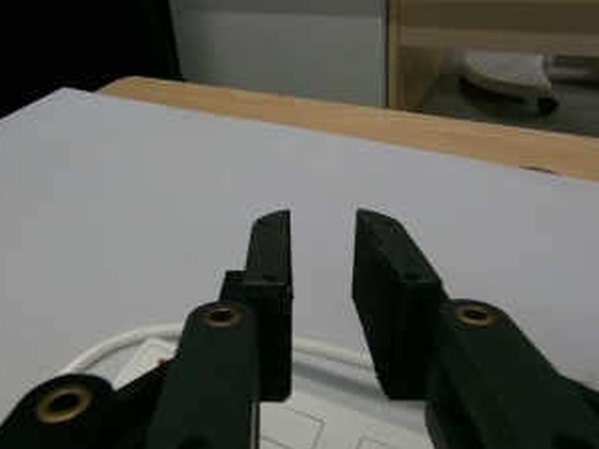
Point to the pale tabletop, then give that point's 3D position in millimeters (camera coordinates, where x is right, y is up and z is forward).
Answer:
(63, 199), at (-192, 20, 347)

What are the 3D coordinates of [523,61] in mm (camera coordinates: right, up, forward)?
(827, 604, 1615)

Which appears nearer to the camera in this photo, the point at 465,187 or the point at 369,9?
the point at 465,187

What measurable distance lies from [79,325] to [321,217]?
16.0cm

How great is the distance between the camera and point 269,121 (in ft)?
1.486

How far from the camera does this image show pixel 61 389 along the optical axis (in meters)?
0.059

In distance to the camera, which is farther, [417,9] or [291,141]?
[417,9]

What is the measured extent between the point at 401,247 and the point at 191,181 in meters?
0.281

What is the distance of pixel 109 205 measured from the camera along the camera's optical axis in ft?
1.091

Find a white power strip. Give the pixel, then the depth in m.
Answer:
(303, 429), 0.159 m

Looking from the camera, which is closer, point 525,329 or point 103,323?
point 525,329

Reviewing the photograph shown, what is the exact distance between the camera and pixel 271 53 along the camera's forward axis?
1.448 metres

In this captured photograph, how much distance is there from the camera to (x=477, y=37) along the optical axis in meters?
1.194

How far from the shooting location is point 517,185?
0.972 ft

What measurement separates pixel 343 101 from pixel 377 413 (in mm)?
1367

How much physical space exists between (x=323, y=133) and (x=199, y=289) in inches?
7.54

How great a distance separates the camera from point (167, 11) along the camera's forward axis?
147.0 centimetres

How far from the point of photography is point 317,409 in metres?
0.164

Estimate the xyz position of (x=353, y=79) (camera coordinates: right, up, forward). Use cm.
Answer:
(17.3, 46.8, 139.9)
